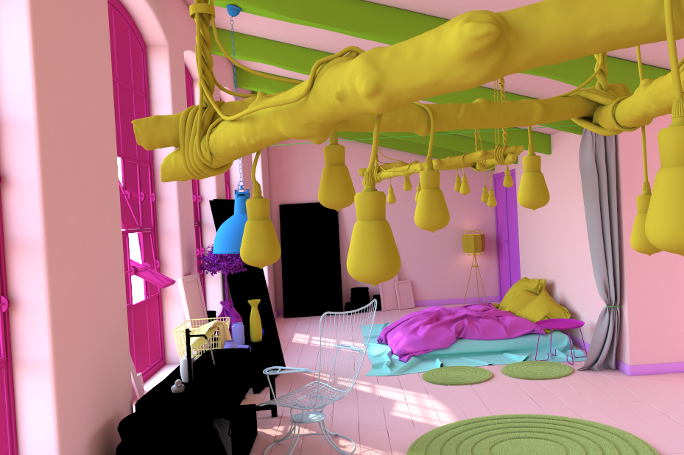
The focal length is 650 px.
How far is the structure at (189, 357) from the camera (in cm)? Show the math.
Edges: (189, 329), (191, 381)
Physical span ~ 37.5 cm
Span in the image = sqrt((191 - 189)**2 + (381 - 329)**2) = 52 px
Depth = focal length * physical span / span in the image = 650 * 37.5 / 52 = 468.8 cm
